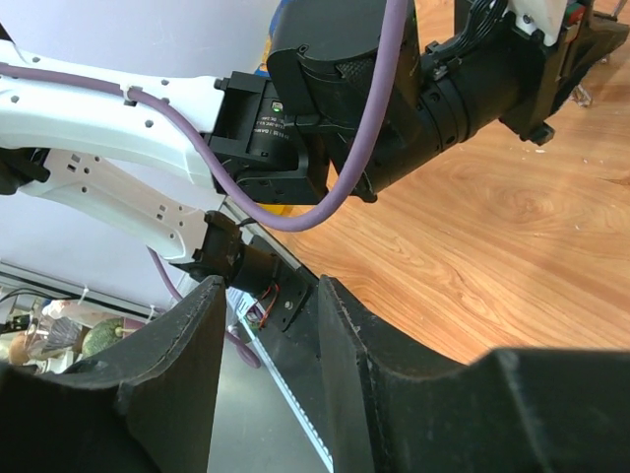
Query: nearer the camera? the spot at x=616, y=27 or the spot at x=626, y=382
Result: The spot at x=626, y=382.
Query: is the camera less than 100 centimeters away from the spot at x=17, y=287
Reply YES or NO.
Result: YES.
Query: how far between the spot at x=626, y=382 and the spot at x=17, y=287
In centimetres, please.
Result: 88.2 centimeters.
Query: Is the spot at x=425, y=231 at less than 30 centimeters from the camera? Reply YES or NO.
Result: NO.
